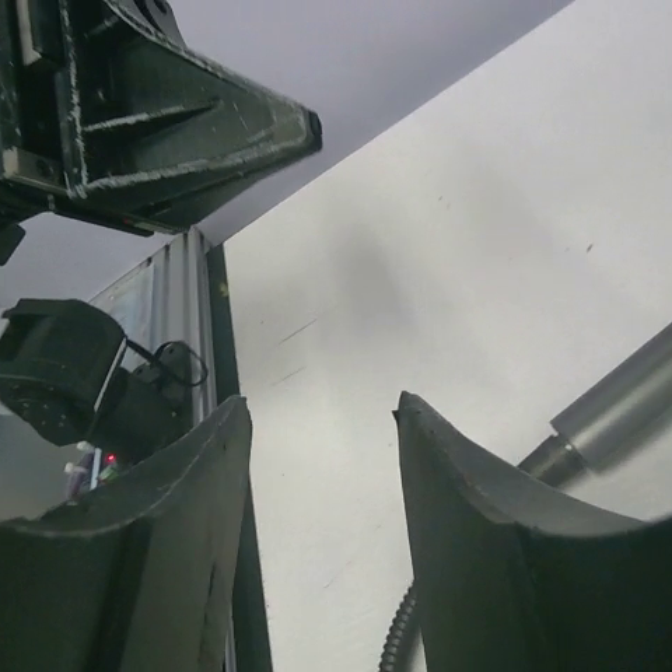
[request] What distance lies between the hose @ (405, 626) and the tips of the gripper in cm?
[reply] 16.8 centimeters
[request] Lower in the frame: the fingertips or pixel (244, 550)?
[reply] pixel (244, 550)
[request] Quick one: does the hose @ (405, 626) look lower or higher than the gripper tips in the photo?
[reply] lower
